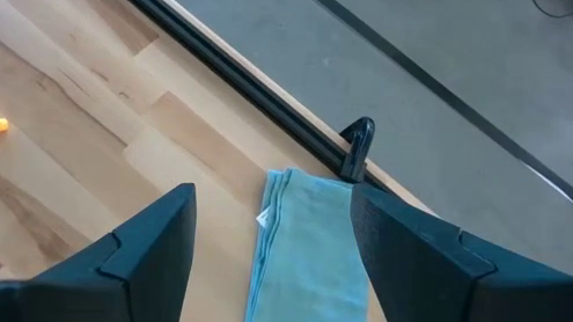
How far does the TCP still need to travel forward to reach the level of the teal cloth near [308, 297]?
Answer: Roughly 7.3 inches ahead of the tips.
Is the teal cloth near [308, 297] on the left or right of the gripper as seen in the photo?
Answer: I'm going with right.
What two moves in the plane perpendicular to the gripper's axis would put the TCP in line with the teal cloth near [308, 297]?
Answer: Move 1.8 inches to the right and 8.5 inches down.
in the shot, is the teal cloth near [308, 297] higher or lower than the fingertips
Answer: In the shot, the teal cloth near [308, 297] appears lower than the fingertips.
